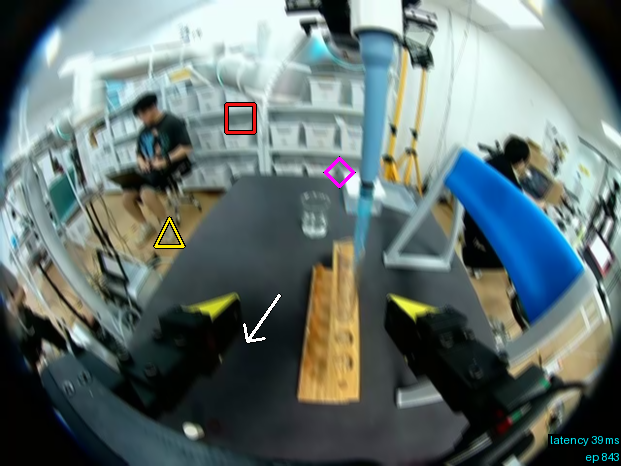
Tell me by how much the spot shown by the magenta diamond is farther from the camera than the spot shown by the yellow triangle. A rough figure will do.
~58 centimetres
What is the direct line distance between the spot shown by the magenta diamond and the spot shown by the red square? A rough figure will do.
~123 centimetres
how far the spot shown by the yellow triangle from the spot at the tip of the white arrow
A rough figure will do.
~168 centimetres
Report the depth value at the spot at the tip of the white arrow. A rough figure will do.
~27 centimetres
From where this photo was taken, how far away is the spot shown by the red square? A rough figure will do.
~191 centimetres
